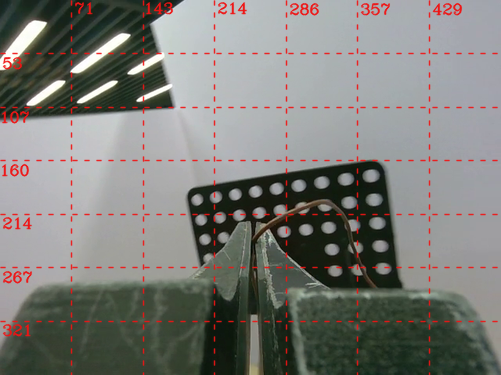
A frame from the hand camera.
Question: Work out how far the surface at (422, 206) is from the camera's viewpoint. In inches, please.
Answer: ~26 inches

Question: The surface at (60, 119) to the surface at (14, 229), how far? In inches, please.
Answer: ~11 inches

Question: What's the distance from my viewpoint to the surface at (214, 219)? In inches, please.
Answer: ~25 inches

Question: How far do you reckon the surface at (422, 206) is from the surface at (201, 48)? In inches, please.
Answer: ~29 inches

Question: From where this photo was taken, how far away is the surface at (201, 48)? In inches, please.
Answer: ~36 inches

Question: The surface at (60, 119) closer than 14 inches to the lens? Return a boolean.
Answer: False

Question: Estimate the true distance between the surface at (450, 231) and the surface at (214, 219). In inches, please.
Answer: ~20 inches

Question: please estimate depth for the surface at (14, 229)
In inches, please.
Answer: ~27 inches

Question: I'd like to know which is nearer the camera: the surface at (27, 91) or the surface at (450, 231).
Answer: The surface at (450, 231)

